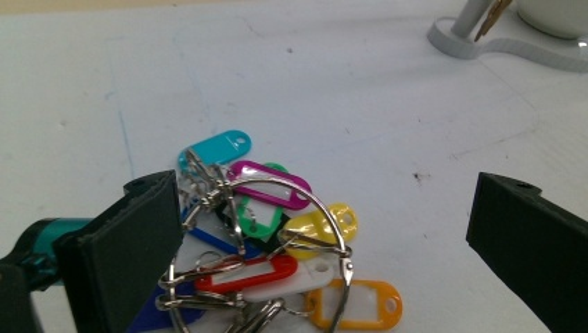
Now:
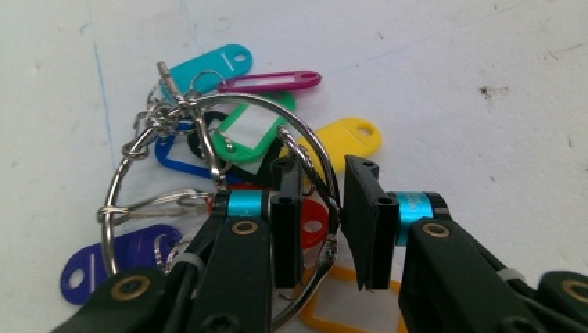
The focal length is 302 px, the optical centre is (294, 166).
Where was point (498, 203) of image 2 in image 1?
[430, 252]
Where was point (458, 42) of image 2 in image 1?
[398, 141]
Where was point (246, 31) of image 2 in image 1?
[249, 115]
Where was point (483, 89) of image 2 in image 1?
[416, 175]
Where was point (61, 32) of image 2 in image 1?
[87, 97]
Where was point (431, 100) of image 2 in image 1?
[384, 180]
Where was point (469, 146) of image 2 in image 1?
[409, 213]
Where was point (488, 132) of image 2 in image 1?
[421, 204]
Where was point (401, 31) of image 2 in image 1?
[361, 129]
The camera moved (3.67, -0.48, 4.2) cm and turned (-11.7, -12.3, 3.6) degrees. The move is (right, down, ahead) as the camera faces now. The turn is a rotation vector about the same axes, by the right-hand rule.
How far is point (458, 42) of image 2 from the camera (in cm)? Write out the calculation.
In image 1: (398, 141)
Lens distortion: small
Without the rotation = (398, 141) rotated by (11.7, 12.3, -3.6) degrees = (480, 60)
Disparity in x = 480 − 458 = 22 px
Pixels from centre = 480 − 294 = 186 px
Depth = (focal length × move right − pixels from centre × move ahead) / disparity = (302 × 3.67 − 186 × 4.2) / 22 = (1108.34 − 781.2) / 22 = 327.14 / 22 = 14.9 cm
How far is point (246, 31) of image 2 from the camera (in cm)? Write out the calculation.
In image 1: (249, 115)
Lens distortion: small
Without the rotation = (249, 115) rotated by (11.7, 12.3, -3.6) degrees = (308, 50)
Disparity in x = 308 − 246 = 62 px
Pixels from centre = 308 − 294 = 14 px
Depth = (focal length × move right − pixels from centre × move ahead) / disparity = (302 × 3.67 − 14 × 4.2) / 62 = (1108.34 − 58.8) / 62 = 1049.54 / 62 = 16.9 cm
